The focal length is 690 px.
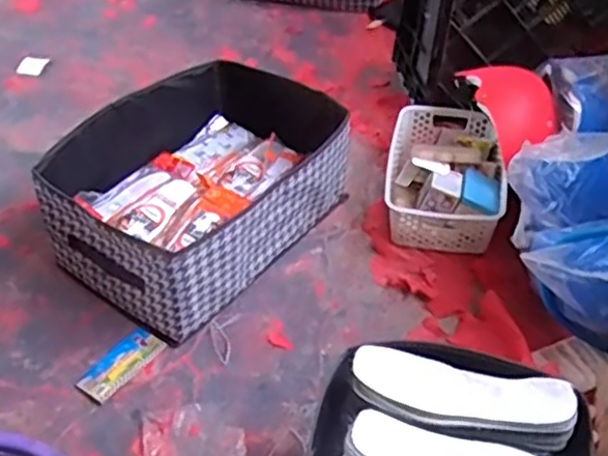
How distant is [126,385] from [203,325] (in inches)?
5.22

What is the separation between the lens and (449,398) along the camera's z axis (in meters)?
0.738

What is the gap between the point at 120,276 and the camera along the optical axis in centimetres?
98.8

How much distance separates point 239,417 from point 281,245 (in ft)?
0.959

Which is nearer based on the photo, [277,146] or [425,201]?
[425,201]

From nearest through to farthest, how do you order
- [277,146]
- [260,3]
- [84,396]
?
[84,396] → [277,146] → [260,3]

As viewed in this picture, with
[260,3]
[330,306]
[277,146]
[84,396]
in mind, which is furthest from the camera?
[260,3]

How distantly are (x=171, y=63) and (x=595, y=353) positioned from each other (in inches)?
43.06

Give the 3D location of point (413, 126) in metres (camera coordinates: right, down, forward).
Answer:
(0.205, -0.188, 1.285)

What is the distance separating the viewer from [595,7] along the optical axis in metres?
1.272

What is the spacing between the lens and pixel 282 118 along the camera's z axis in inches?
47.40

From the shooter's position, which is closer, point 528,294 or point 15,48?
point 528,294

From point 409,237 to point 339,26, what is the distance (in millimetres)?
749

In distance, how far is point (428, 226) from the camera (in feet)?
3.644

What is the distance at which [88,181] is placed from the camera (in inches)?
43.78

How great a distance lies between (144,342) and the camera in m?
1.006

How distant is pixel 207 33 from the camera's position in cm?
167.3

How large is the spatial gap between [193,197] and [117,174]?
0.448ft

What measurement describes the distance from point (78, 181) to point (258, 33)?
2.461 feet

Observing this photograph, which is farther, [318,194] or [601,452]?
[318,194]

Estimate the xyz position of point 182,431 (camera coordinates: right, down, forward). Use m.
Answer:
(-0.156, 0.263, 0.902)

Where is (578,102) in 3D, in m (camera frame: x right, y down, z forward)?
(0.451, -0.207, 1.125)

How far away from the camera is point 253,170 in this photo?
1.200m
